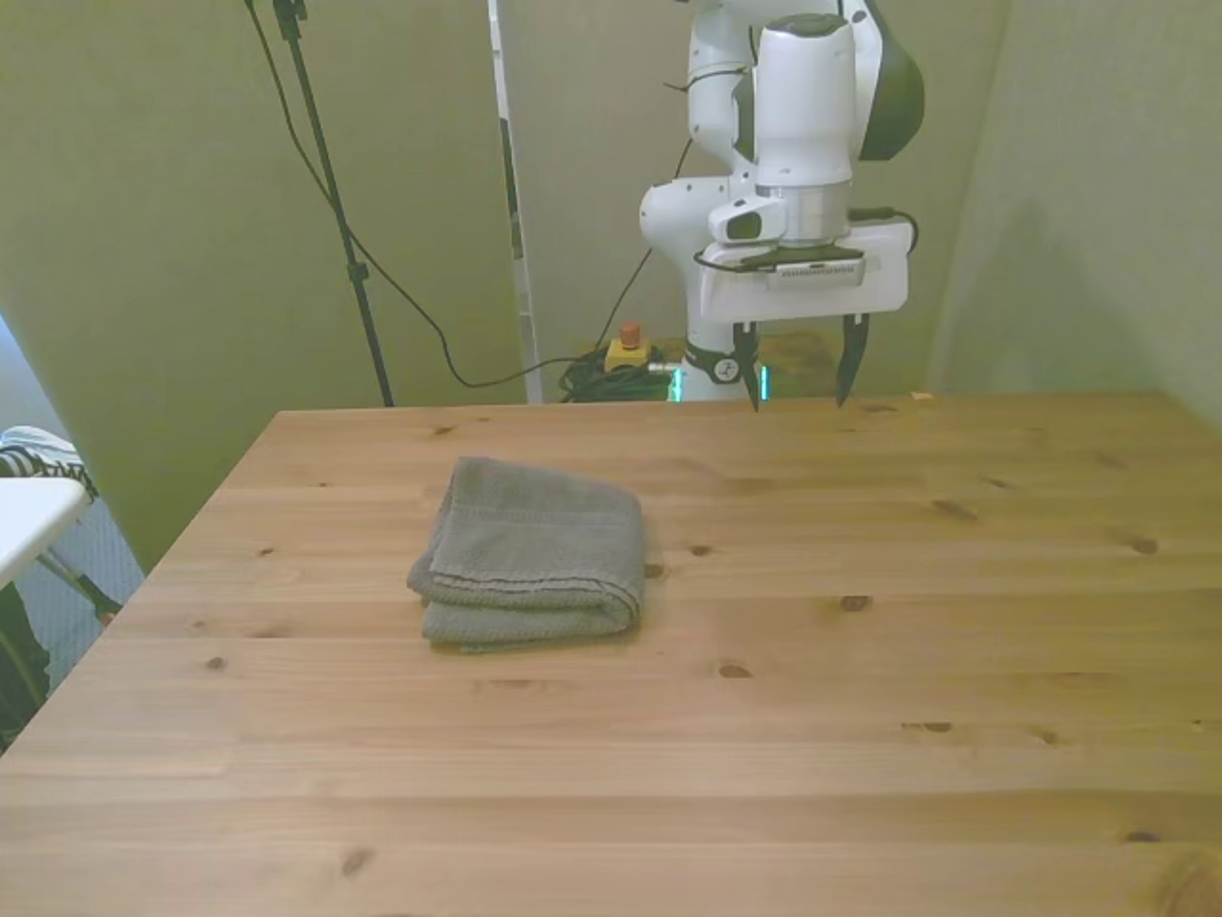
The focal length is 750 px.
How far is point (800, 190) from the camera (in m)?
0.660
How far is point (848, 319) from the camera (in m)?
0.734
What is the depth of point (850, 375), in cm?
76.0
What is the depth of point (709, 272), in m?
0.704
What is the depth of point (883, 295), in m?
0.715
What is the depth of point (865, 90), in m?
0.692
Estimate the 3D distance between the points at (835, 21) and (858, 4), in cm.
18.2
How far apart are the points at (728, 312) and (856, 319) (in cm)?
12.6
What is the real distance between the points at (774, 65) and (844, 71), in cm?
5.7
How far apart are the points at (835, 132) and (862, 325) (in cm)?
18.6
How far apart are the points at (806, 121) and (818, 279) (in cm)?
14.4
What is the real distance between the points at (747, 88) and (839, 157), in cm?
11.3
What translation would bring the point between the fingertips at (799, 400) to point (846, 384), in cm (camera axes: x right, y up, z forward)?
4.3, 1.4, -2.1
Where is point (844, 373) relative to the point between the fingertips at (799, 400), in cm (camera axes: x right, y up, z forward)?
3.9, 2.5, -2.7
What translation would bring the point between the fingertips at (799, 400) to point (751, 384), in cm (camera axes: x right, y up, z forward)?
-5.3, 1.4, -1.8
